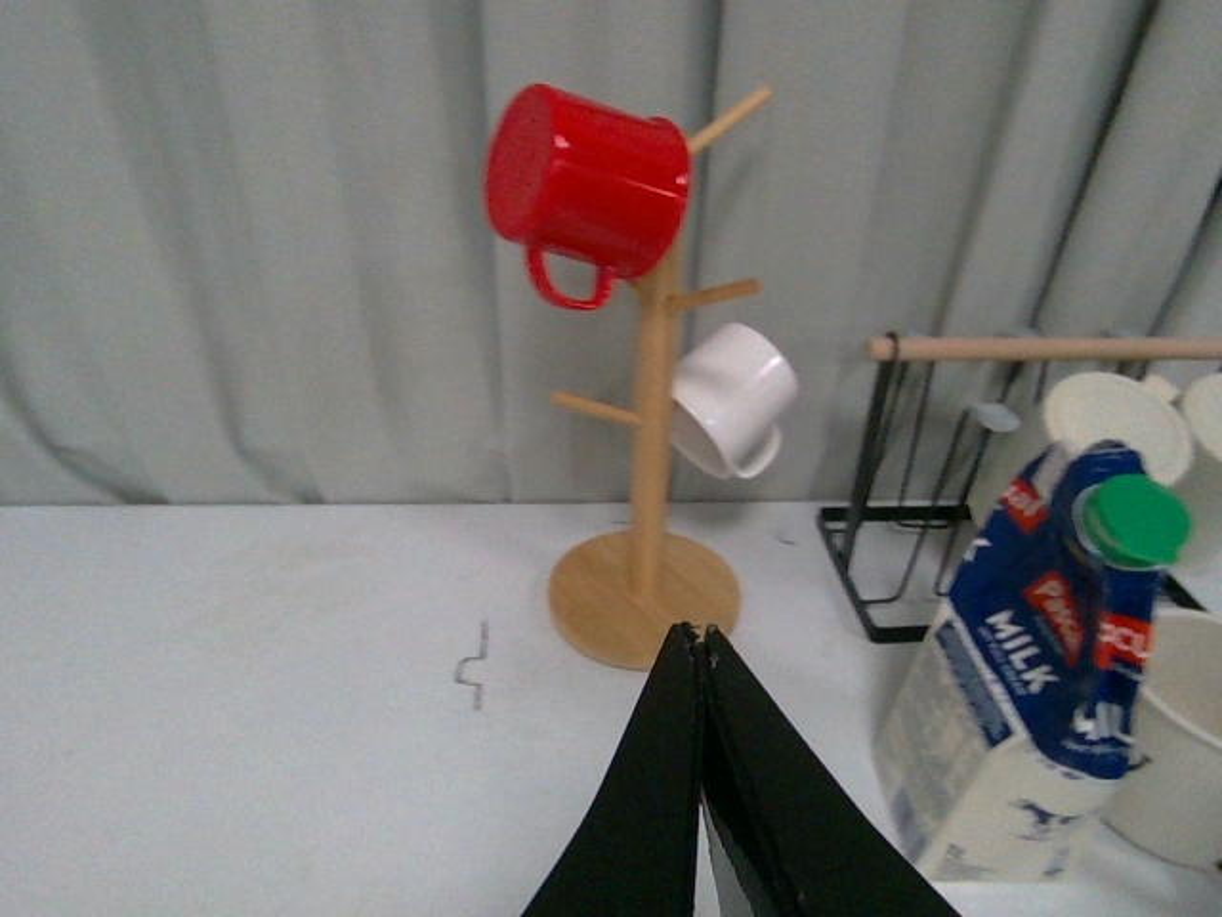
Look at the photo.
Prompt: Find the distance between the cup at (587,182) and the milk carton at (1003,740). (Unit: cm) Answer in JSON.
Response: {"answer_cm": 27.8}

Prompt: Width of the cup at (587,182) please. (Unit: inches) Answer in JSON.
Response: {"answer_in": 3.5}

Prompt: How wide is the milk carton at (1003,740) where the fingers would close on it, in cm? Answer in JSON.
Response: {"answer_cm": 9.1}

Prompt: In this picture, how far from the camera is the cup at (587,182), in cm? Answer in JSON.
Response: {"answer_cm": 31.3}

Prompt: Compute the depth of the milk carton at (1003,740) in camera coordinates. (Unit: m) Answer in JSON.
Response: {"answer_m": 0.297}

